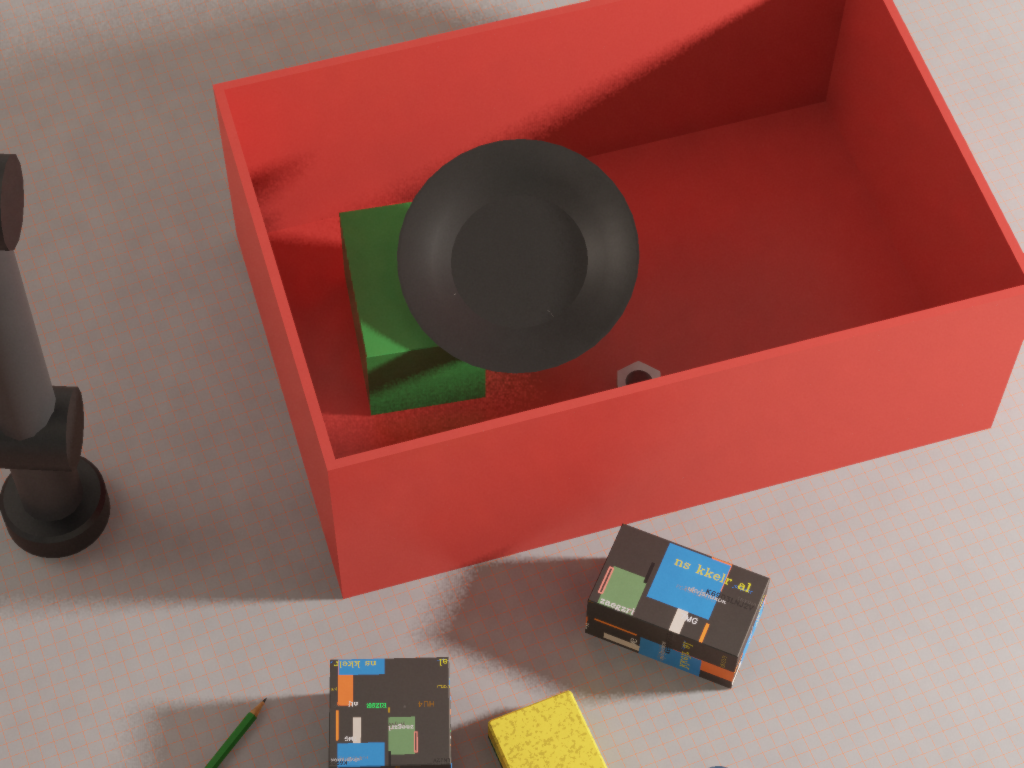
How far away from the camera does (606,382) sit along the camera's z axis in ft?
6.676

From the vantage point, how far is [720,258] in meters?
2.109

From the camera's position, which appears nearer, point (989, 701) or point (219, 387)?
point (989, 701)

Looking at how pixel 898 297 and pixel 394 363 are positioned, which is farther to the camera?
pixel 898 297

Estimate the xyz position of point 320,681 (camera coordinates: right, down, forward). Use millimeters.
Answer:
(-160, 249, 1879)

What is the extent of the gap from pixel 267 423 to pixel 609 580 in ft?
1.177

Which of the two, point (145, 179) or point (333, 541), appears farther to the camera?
point (145, 179)

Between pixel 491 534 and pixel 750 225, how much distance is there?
1.424 feet

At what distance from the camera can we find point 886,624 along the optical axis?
191.2 cm

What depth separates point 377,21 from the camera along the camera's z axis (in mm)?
2264

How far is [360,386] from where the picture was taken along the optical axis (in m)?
2.030

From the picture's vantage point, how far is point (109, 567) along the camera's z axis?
193.4 centimetres

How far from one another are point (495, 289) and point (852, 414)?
326 mm

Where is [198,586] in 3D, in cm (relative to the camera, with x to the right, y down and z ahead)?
(-26.9, 17.4, 192.5)

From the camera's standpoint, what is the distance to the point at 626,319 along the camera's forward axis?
2072mm

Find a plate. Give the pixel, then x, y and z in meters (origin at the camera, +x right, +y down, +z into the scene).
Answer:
(518,256), at (0.006, -0.111, 1.960)

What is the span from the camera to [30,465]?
182.1 cm

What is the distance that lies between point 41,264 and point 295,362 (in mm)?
425
